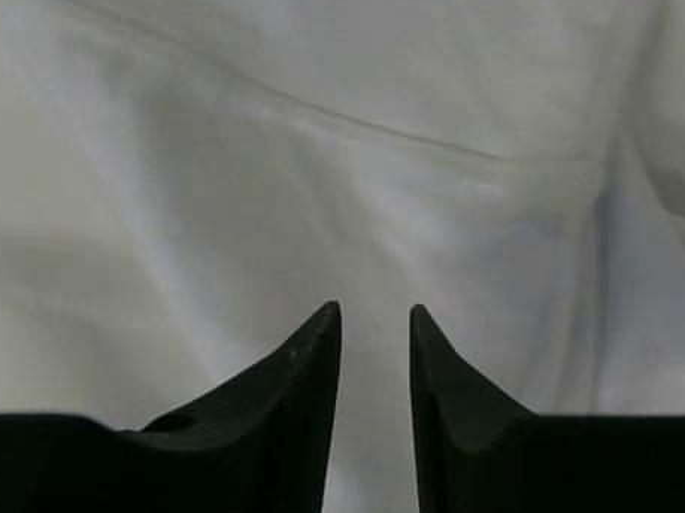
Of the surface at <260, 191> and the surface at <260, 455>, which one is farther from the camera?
The surface at <260, 191>

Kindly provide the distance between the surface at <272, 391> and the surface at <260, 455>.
Around 2 cm

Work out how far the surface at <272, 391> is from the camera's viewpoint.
Around 9 cm

